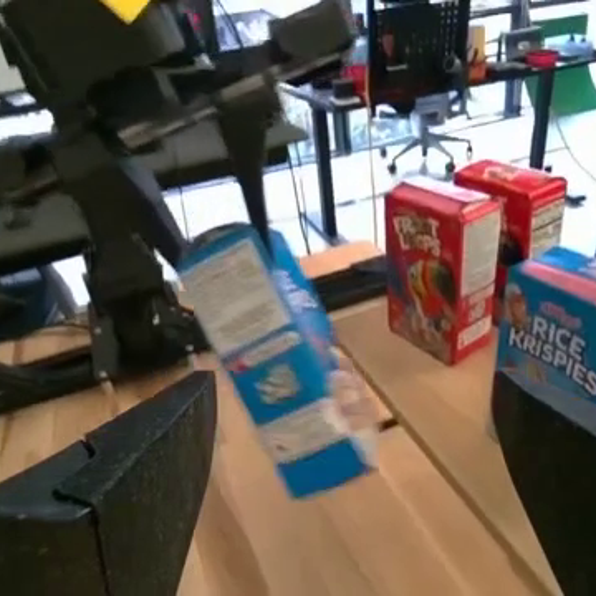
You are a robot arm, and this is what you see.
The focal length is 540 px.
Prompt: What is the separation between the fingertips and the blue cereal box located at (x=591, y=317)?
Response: 18.6 centimetres

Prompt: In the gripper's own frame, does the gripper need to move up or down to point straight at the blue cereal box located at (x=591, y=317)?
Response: down

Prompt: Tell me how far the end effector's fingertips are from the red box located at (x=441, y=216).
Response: 27.0 centimetres

